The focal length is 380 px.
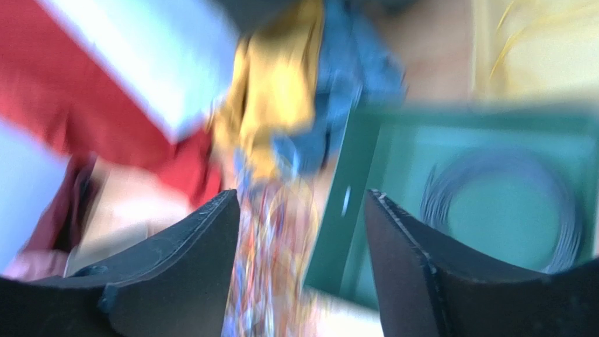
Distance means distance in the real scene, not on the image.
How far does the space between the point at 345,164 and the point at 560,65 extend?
0.210 meters

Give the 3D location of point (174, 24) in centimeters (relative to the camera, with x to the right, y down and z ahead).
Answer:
(-7.4, -8.6, 22.3)

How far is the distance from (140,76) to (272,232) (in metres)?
0.261

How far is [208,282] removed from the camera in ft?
0.346

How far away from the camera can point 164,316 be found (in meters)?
0.075

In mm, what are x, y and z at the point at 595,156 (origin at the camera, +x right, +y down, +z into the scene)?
(228, -9, 285)

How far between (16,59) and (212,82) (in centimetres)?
24.5

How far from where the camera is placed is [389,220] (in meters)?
0.110

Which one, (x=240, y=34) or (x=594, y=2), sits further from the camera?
(x=594, y=2)

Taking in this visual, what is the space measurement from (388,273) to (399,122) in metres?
0.289

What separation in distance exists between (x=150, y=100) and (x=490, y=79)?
30.4cm

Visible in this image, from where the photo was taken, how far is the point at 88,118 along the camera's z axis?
0.413 meters

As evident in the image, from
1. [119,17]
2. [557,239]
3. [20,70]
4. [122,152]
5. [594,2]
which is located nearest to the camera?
[119,17]

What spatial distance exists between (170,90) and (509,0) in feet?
1.135

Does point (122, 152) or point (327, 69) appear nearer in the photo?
point (327, 69)

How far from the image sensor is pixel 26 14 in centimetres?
37.1

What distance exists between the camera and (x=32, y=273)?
0.589 m

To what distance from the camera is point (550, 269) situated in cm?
27.6

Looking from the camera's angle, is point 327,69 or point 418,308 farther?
point 327,69

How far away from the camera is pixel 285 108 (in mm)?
346

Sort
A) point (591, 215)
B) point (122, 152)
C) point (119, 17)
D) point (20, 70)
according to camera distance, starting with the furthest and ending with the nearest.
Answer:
point (122, 152)
point (20, 70)
point (591, 215)
point (119, 17)

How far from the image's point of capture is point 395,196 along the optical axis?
1.220 feet

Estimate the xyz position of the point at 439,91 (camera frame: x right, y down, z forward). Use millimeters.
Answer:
(145, -79, 383)
